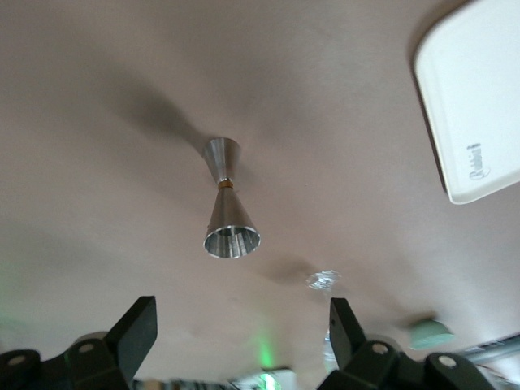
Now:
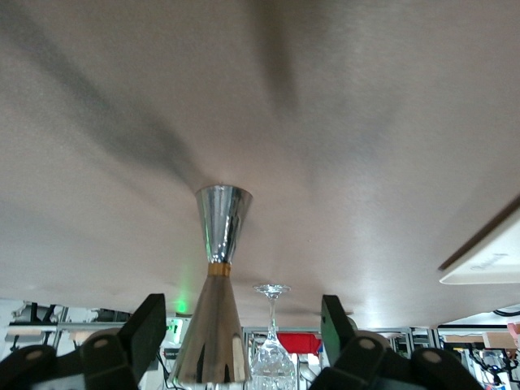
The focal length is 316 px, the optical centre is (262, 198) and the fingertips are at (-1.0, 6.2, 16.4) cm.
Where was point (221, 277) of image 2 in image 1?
[225, 187]
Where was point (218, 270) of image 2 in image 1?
[222, 185]
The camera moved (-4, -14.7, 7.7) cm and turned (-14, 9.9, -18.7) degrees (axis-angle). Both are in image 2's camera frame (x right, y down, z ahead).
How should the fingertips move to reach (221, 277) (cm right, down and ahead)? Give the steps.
Match in image 1: (225, 187)
Lens distortion: small
Without the rotation = (225, 187) rotated by (14, -9.9, 18.7) degrees = (185, 85)
Shift in y = 85 - 277 = -192 px
Pixels from centre = 85 - 198 = -113 px
Depth = (focal length * move down - pixels from centre * move ahead) / shift = (316 * (-14.7) - (-113) * 7.7) / (-192) = (-4645.2 - (-870.1)) / (-192) = -3775.1 / (-192) = 19.7 cm
Right of the camera = (x - centre x) * depth / focal length = (221 - 262) * 19.7 / 316 = -2.6 cm
Down from the camera = (y - centre y) * depth / focal length = (277 - 198) * 19.7 / 316 = 4.9 cm
From the fingertips = (right, down, depth) - fingertips = (-2.6, 4.9, 19.7) - (-1.0, 6.2, 16.4) = (-1.6, -1.3, 3.3) cm
Would closing now pinch that exact spot? no
